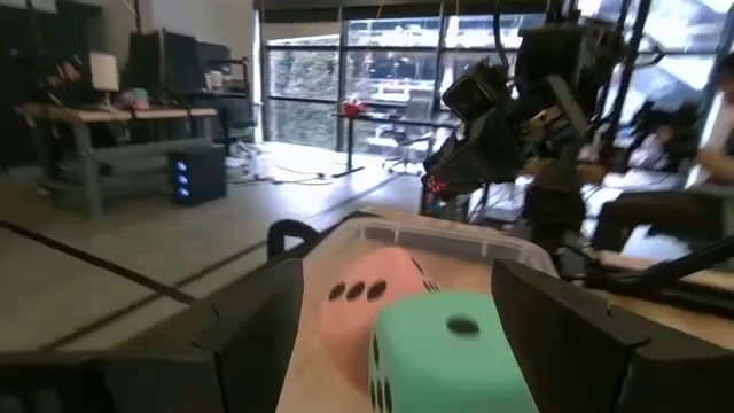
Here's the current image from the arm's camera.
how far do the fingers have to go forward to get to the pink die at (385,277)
12.5 centimetres
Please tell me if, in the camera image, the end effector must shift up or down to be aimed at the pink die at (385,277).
down
